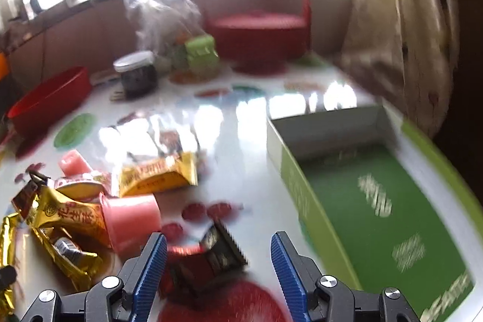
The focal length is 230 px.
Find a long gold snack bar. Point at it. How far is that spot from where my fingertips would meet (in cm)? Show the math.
Where the fingertips would meet: at (218, 240), depth: about 12.9 cm
Long gold snack bar: at (173, 171), depth: about 18.7 cm
Forward = object depth - fingertip depth = 18.7 - 12.9 = 5.8 cm
Right of the fingertips: about -3.7 cm
Down from the fingertips: about -4.1 cm
Straight-line distance = sqrt(forward^2 + right^2 + down^2) = sqrt(5.8^2 + (-3.7)^2 + (-4.1)^2) = 8.0 cm
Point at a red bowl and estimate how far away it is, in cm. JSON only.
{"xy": [63, 92], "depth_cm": 34.5}
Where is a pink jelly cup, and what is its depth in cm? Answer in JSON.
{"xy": [132, 218], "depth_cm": 15.0}
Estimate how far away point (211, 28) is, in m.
0.397
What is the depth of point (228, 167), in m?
0.210
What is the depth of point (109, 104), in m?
0.355
